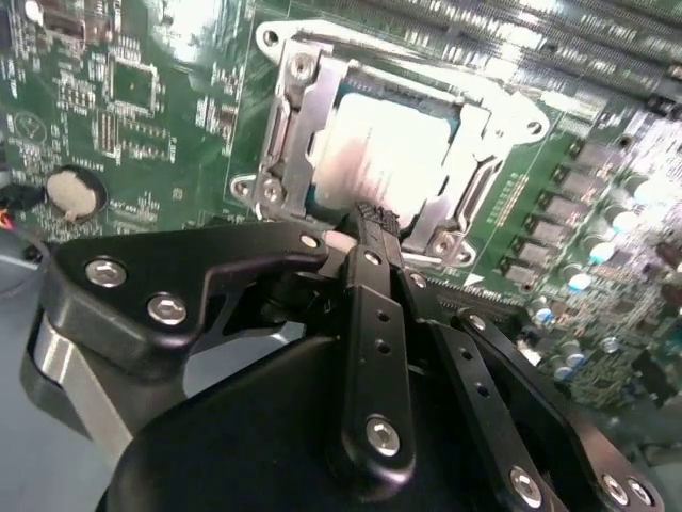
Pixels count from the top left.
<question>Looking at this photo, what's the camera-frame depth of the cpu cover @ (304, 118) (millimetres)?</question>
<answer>144</answer>
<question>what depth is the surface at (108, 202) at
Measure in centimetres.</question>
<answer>17.5</answer>
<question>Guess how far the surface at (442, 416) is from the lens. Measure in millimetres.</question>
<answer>81</answer>
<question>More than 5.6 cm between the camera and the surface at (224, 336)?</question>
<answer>yes</answer>
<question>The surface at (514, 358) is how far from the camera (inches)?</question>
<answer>4.2</answer>
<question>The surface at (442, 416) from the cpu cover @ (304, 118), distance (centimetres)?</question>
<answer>10.4</answer>
